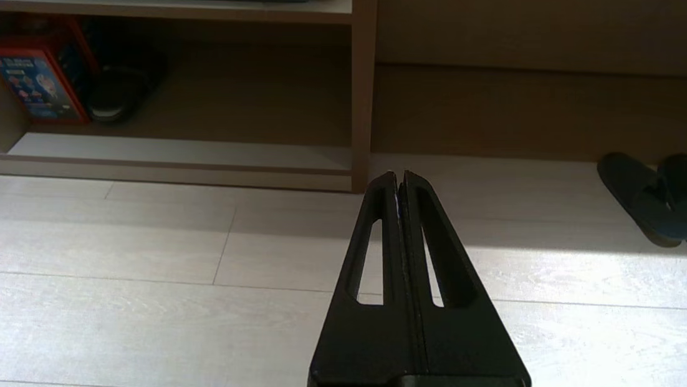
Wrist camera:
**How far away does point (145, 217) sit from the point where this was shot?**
Approximately 91.3 cm.

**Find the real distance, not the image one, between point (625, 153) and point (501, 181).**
Approximately 33.7 cm.

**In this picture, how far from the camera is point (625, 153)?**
Approximately 98.0 cm.

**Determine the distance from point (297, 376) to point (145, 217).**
Approximately 49.2 cm.

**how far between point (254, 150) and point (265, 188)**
Approximately 9.2 cm.

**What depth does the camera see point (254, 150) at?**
Approximately 92.6 cm.

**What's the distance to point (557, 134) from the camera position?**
Approximately 104.9 cm.

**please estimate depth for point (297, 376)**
Approximately 69.2 cm.

